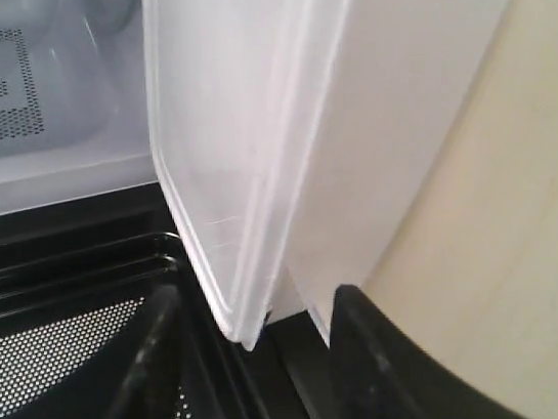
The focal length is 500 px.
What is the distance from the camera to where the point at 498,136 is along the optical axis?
0.486 ft

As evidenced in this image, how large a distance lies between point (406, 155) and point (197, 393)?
0.145 metres

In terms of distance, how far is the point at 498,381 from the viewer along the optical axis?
0.169m

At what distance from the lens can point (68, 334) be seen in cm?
23.7

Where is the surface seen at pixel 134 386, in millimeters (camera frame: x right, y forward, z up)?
(-22, 76, -26)

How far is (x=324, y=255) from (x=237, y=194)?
0.039m

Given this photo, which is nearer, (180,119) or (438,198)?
(438,198)

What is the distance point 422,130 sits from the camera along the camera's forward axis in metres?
0.155

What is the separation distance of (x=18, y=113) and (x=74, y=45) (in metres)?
0.081

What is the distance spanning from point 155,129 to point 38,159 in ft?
0.216

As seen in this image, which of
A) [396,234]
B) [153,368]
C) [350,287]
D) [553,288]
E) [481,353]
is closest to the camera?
[153,368]

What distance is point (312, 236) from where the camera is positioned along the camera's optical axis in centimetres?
16.5

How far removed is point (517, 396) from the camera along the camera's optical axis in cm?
16.3

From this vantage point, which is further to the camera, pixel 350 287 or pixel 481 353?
pixel 481 353

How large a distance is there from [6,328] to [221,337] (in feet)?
0.326

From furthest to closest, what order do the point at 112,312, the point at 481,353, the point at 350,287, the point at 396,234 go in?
the point at 112,312 → the point at 396,234 → the point at 481,353 → the point at 350,287

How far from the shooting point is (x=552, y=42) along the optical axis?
127 millimetres

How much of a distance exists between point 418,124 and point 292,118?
4.8cm

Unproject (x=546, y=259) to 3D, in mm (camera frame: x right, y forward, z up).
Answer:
(73, 143, -14)

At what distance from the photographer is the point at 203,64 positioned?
17.8 cm

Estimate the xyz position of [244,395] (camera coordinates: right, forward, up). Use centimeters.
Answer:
(-1.5, 22.5, -8.1)

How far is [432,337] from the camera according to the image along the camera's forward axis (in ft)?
0.639

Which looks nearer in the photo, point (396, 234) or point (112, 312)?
point (396, 234)
